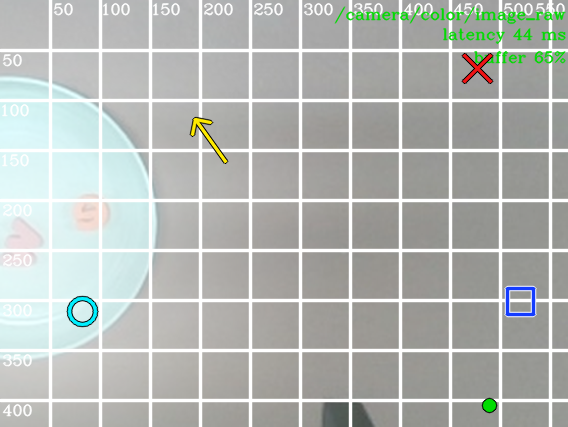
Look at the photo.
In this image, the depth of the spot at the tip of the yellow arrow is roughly 54.3 cm.
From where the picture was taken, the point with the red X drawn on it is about 55.7 cm away.
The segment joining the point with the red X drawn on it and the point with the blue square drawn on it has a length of 16.9 cm.
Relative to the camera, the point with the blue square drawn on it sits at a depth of 60.2 cm.
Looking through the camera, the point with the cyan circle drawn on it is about 55.3 cm away.
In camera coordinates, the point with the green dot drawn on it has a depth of 61.9 cm.
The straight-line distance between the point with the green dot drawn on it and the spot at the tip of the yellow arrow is 29.8 cm.
